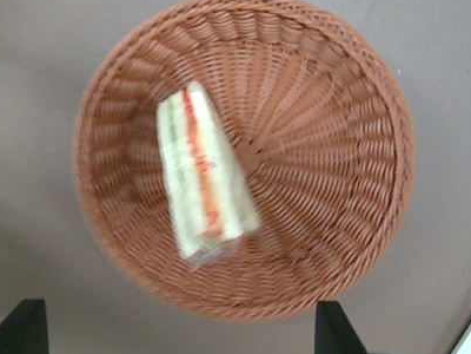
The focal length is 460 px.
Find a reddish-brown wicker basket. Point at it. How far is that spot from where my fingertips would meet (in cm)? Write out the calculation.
Where the fingertips would meet: at (184, 307), depth: about 16.3 cm
Reddish-brown wicker basket: at (307, 100), depth: about 41.4 cm
Forward = object depth - fingertip depth = 41.4 - 16.3 = 25.1 cm
Right of the fingertips: about 9.3 cm
Down from the fingertips: about -10.6 cm
Straight-line distance = sqrt(forward^2 + right^2 + down^2) = sqrt(25.1^2 + 9.3^2 + (-10.6)^2) = 28.8 cm
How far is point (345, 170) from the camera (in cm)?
42.7
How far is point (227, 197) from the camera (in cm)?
34.3
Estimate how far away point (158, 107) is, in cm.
43.0
